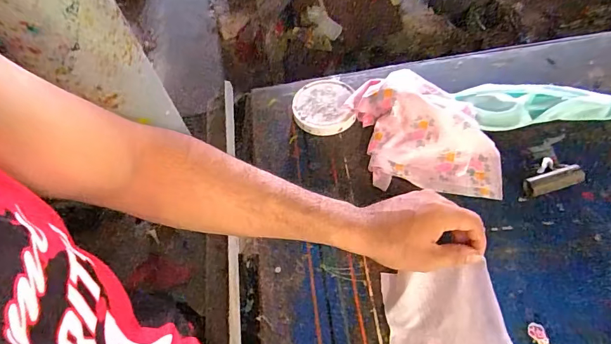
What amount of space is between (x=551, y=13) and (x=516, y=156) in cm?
183.1

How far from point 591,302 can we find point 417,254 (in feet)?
0.651

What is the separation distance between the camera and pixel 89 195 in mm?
355

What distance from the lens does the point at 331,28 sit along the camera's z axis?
6.123 ft

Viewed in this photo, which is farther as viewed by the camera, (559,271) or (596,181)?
(596,181)

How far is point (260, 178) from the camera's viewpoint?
1.370 ft

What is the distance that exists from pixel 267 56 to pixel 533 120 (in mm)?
1801

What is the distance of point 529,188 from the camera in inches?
19.50

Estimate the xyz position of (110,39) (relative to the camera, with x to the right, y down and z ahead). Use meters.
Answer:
(-0.197, -0.134, 0.420)

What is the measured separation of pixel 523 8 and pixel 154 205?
2144 mm

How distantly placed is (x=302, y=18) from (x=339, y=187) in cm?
148.0

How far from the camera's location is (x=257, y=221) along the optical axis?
419 mm

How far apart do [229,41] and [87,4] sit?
6.236 ft

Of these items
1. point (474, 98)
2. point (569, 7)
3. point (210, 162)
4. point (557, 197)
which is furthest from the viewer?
point (569, 7)

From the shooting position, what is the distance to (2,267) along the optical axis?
0.191 m

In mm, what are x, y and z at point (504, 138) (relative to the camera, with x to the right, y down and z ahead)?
(264, -45, 551)

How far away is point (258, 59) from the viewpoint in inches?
87.56

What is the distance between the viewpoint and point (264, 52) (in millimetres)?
2173

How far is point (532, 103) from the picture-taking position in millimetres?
555

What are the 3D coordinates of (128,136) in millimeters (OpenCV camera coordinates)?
(-148, -29, 347)

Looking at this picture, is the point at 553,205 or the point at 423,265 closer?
the point at 423,265

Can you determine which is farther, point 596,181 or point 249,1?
point 249,1

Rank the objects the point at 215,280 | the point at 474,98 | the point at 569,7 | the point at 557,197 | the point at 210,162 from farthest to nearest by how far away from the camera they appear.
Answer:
the point at 569,7 → the point at 474,98 → the point at 557,197 → the point at 215,280 → the point at 210,162
